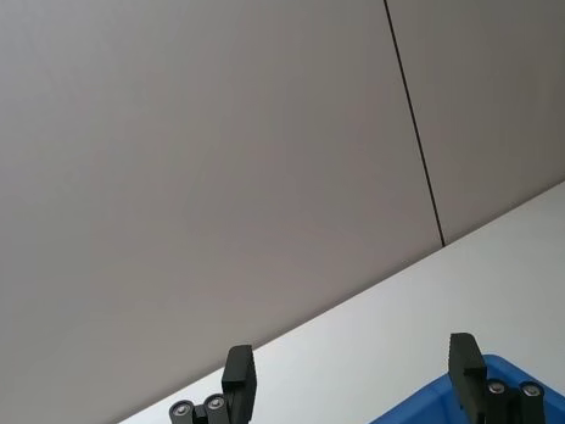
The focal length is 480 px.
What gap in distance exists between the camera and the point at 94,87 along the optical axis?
17.85 inches

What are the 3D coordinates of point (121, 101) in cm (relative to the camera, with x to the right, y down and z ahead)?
(-15.2, -10.5, 46.5)

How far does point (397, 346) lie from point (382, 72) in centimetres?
31.5

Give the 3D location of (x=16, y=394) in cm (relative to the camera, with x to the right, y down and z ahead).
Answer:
(-24.7, 16.9, 47.5)

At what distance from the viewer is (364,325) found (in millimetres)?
527

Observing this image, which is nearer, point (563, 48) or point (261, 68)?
point (261, 68)

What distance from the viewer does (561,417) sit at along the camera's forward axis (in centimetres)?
27.2

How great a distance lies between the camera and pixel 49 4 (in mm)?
429

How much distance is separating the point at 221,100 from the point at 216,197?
0.333 ft

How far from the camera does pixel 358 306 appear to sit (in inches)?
22.22

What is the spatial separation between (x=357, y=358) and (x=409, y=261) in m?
0.192

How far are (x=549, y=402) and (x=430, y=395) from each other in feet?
0.236

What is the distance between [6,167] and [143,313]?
0.187m

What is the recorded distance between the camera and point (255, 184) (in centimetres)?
52.8

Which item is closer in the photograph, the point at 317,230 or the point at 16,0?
the point at 16,0

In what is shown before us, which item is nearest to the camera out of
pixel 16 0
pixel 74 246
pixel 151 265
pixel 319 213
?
pixel 16 0

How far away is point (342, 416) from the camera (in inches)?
16.55

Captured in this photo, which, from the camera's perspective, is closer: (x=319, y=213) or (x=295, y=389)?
(x=295, y=389)

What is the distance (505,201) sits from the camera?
0.678m

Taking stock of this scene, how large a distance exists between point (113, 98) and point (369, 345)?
35.0 cm

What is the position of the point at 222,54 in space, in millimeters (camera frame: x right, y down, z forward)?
(-61, -161, 491)

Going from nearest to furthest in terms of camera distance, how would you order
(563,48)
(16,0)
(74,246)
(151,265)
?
(16,0)
(74,246)
(151,265)
(563,48)

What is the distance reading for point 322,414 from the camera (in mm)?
429
